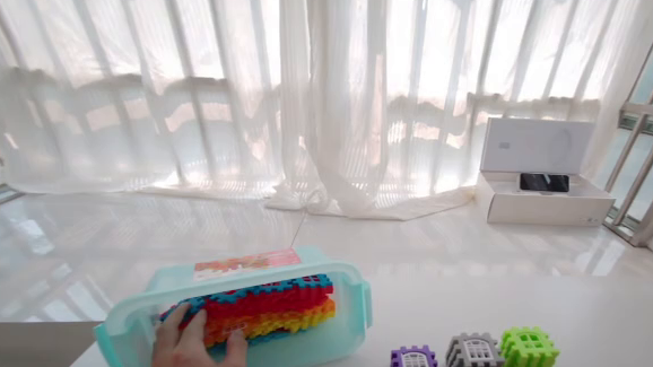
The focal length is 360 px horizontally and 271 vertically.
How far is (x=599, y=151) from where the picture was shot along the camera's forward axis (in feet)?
3.094

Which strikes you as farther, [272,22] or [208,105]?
[208,105]

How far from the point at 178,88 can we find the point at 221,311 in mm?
893

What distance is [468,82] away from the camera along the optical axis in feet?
3.222

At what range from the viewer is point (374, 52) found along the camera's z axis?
90.9 centimetres

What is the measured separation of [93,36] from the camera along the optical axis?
1.068 meters

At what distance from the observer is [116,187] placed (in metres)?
1.284

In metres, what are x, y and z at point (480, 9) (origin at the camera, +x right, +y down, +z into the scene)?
(0.385, -0.576, 0.886)

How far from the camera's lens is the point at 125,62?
1099mm

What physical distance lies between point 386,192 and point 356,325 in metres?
0.761

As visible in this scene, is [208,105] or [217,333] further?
[208,105]

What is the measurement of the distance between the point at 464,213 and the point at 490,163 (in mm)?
231

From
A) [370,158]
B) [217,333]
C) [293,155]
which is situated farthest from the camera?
[293,155]

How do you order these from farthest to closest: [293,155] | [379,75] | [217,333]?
[293,155], [379,75], [217,333]

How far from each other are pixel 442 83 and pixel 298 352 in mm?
910

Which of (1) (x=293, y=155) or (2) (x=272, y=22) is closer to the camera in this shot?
(2) (x=272, y=22)

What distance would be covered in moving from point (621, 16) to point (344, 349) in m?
1.188

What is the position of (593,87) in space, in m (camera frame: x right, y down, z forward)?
(0.769, -0.379, 0.933)

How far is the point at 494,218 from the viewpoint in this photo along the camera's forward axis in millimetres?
941

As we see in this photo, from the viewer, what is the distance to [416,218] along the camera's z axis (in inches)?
40.79

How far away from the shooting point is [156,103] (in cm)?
113.6

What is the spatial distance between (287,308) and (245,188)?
2.604ft

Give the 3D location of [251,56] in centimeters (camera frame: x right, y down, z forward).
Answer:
(-17.5, -41.9, 100.9)
